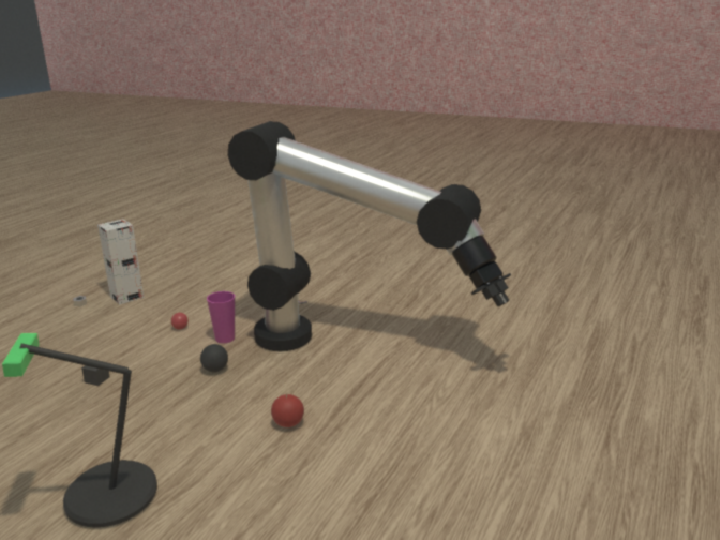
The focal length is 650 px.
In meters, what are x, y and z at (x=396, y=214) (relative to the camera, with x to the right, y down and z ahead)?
(0.075, -0.114, 1.346)

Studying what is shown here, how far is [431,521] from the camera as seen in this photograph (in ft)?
3.343

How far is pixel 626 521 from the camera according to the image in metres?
1.022

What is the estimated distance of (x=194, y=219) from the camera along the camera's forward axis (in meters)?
2.413

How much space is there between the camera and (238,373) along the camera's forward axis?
4.645ft

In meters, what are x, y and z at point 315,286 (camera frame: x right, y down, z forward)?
(-0.127, 0.047, 1.837)

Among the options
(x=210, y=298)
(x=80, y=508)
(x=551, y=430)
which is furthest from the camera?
(x=210, y=298)

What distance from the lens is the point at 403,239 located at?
218.2cm

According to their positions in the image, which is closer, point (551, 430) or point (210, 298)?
point (551, 430)

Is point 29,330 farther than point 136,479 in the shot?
Yes

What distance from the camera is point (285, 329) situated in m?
1.509

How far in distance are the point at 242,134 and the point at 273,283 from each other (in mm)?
332

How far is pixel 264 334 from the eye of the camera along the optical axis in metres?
1.504

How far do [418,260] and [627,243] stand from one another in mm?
683

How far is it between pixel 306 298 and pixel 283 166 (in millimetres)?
507

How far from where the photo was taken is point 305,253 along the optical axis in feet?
6.807

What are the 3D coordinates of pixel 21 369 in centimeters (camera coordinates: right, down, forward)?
(-48.2, 14.1, 90.3)

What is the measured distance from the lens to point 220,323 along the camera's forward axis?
1511 mm

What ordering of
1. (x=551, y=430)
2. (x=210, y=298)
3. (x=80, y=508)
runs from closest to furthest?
(x=80, y=508)
(x=551, y=430)
(x=210, y=298)

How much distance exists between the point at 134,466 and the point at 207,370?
12.79 inches

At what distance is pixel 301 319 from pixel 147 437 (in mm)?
489

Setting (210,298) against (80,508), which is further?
(210,298)

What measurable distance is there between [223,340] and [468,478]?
688mm
